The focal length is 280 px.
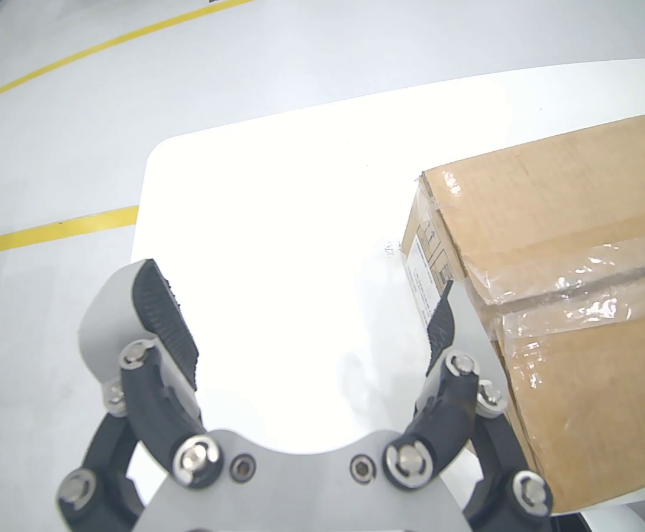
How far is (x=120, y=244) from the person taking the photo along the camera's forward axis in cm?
122.2

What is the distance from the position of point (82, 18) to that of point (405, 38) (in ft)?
8.536

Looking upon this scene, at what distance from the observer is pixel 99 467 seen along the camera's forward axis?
6.6 centimetres

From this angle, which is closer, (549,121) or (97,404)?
(549,121)

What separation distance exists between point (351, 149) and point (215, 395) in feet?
1.359

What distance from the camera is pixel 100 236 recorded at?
1.250 metres

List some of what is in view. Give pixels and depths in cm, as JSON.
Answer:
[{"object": "printed label", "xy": [426, 261], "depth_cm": 27.3}]

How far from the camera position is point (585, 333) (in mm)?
179

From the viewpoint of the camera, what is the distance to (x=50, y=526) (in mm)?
838

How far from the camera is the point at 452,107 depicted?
45.4cm

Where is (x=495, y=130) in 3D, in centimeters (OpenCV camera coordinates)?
(26.0, -20.4, 43.0)

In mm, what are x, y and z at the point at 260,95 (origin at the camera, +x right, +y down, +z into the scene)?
(-319, -884, 1438)

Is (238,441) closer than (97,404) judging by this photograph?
Yes

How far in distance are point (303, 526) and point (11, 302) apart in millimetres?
1880

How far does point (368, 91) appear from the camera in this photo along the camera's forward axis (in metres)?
1.361

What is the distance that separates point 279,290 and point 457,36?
1.770 metres

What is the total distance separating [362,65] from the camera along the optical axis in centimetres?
143.1

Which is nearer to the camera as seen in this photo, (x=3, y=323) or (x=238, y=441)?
(x=238, y=441)
